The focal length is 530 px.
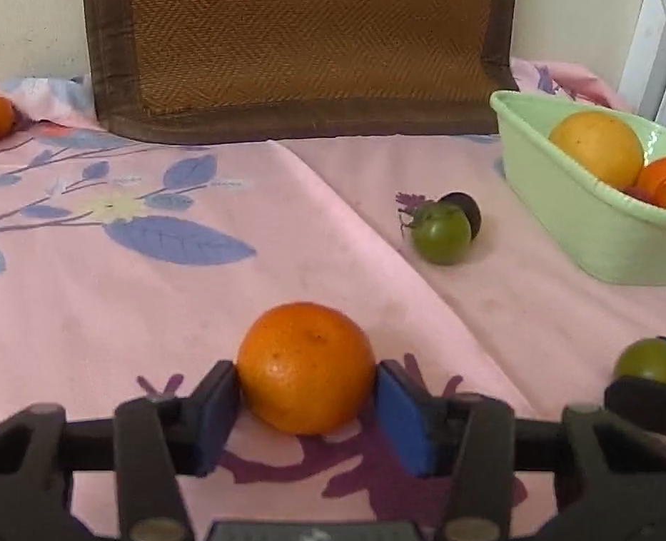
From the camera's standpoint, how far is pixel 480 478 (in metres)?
0.074

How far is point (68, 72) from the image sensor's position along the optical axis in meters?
0.366

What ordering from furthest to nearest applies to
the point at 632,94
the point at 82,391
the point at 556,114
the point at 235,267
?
the point at 632,94, the point at 556,114, the point at 235,267, the point at 82,391

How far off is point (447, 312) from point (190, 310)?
9.9 cm

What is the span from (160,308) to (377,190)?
153 mm

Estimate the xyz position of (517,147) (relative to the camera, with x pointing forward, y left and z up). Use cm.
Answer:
(30.4, -11.3, 7.4)

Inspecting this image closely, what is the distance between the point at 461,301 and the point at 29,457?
0.185m

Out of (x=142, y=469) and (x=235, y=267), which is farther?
(x=235, y=267)

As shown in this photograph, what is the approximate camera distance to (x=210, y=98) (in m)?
0.390

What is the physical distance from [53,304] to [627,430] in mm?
192

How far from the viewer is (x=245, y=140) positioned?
0.355 metres

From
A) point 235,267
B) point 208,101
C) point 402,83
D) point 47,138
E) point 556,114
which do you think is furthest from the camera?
point 402,83

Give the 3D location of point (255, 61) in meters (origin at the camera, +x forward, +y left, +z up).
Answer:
(0.406, 0.062, 0.169)

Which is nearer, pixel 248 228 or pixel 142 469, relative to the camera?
pixel 142 469

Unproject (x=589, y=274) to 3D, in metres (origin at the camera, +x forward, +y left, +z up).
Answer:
(0.257, -0.135, -0.003)

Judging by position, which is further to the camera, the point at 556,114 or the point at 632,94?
the point at 632,94

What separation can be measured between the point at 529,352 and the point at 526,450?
0.116 m

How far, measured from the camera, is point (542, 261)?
0.261 metres

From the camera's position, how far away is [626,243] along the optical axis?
23.0 centimetres

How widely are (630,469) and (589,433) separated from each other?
0.035 ft

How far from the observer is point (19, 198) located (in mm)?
247

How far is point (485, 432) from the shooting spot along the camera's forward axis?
0.090 m

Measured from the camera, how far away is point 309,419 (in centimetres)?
14.0
